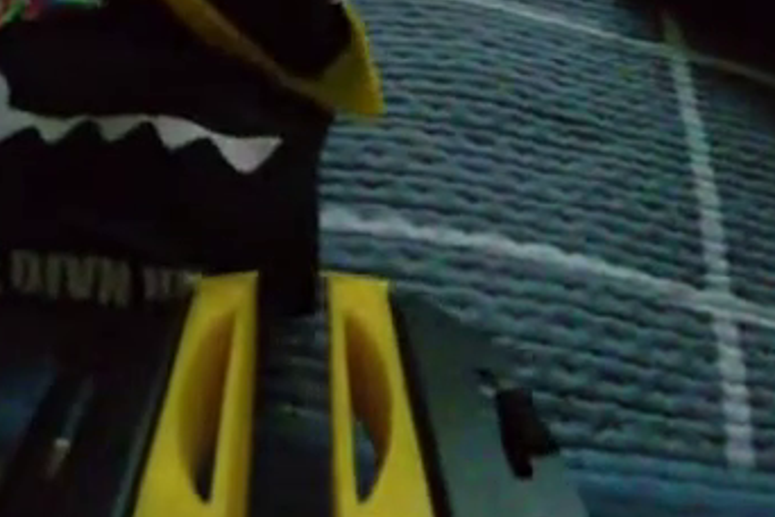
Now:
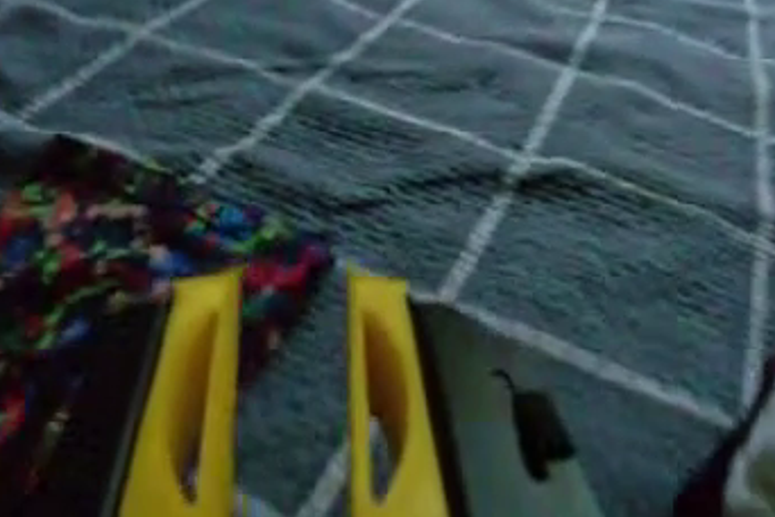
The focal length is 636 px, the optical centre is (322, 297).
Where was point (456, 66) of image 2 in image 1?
out of view
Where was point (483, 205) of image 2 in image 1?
out of view
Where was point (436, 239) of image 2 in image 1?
out of view
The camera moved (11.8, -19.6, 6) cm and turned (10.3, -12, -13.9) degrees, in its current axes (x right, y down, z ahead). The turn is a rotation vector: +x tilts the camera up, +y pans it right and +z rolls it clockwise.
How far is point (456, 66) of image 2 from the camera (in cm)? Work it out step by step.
In image 1: out of view, so can't triangulate
Depth ≈ 52.2 cm
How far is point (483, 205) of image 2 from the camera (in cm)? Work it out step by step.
In image 1: out of view, so can't triangulate
Depth ≈ 40.2 cm
